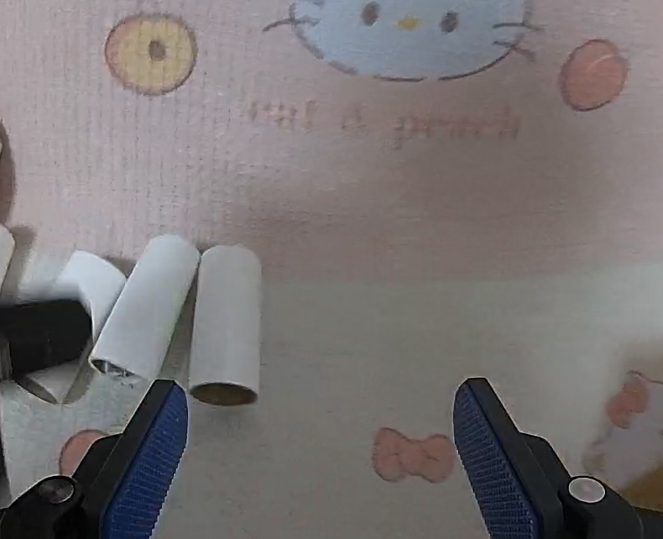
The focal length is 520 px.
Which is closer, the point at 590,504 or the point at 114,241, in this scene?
the point at 590,504

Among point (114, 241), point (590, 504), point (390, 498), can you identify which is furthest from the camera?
point (114, 241)

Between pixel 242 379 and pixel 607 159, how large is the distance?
1.210 ft

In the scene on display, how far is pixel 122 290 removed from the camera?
31.9 centimetres

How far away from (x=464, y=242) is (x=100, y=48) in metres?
0.326

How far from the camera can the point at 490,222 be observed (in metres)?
0.427

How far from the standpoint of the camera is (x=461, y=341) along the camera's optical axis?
0.369 m

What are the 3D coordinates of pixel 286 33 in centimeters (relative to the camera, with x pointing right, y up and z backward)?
(-3.1, 16.8, -33.9)

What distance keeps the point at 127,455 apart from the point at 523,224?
0.413 metres

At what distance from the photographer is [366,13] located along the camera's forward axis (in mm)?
335

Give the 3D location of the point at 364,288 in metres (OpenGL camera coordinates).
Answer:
(0.024, -0.014, -0.381)

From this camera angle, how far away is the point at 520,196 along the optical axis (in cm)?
42.8

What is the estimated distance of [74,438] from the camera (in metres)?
0.289

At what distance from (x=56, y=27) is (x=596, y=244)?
0.504 meters

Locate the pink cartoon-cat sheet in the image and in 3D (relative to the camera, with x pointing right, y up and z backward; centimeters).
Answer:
[396, 3], at (4.8, 18.9, -33.2)

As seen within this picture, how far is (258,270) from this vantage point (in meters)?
0.377

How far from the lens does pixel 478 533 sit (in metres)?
0.286
